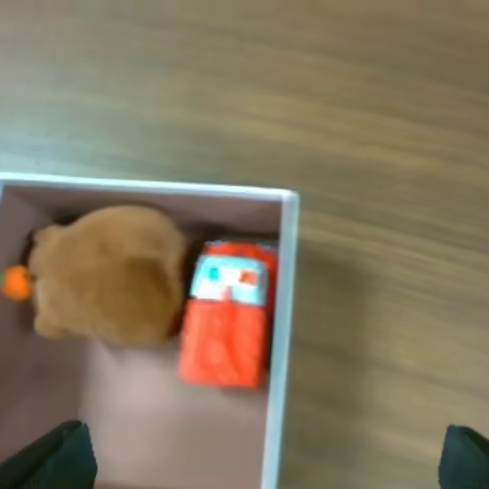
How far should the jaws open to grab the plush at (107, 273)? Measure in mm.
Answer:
99 mm
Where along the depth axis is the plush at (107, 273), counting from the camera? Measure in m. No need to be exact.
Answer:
0.29 m
